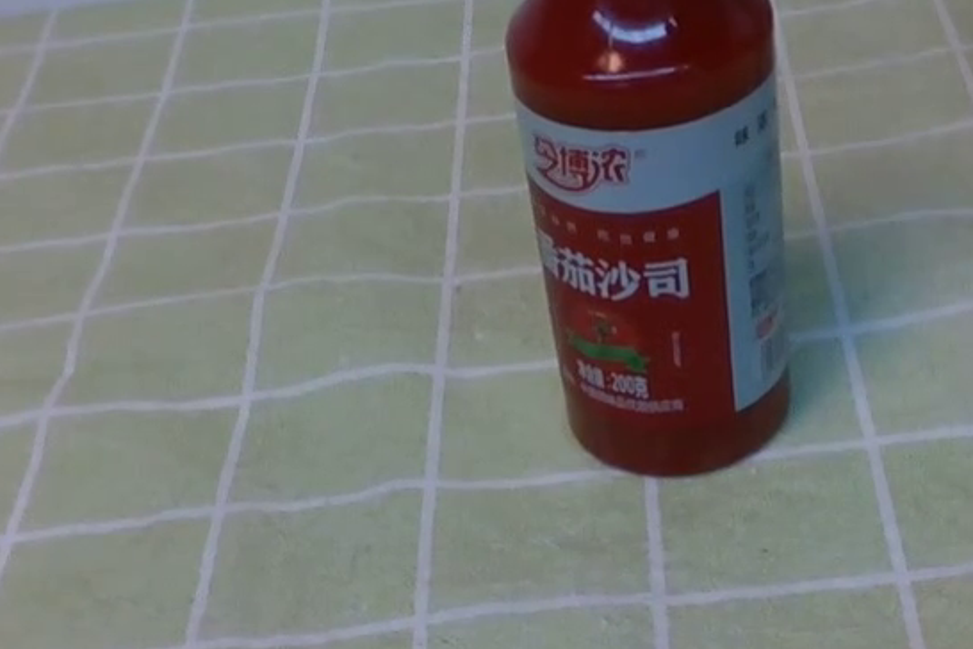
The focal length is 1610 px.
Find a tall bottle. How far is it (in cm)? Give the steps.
Position in the image: (638, 31)
Edge pixels: (522, 139), (780, 125)
Apparent size = √((780 − 522)² + (139 − 125)²) = 258 px
True size ≈ 4.9 cm
Depth = focal length × true size ÷ apparent size = 1610 × 4.9 ÷ 258 = 30.6 cm
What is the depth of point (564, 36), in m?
0.289
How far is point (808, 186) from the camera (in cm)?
42.5
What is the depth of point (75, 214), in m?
0.462
